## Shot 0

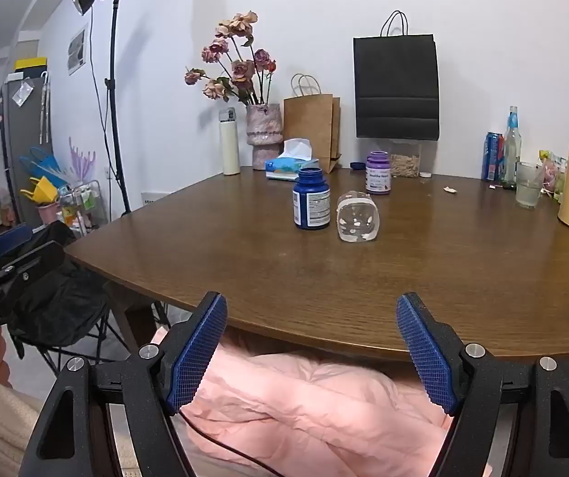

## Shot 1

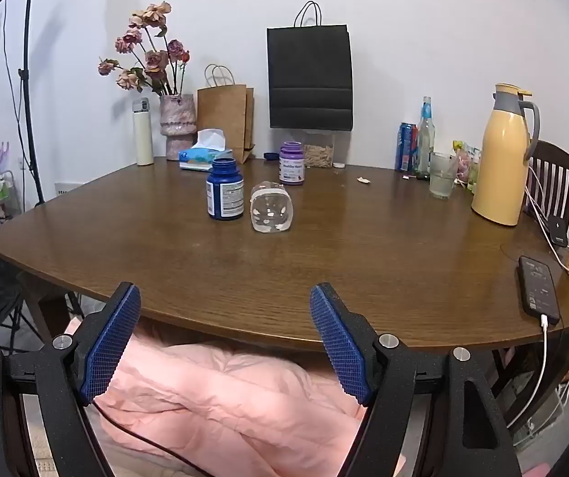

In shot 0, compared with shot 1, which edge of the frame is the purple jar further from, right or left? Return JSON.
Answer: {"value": "left"}
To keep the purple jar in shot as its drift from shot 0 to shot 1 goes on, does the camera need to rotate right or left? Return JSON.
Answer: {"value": "left"}
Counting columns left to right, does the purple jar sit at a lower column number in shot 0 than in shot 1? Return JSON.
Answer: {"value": "no"}
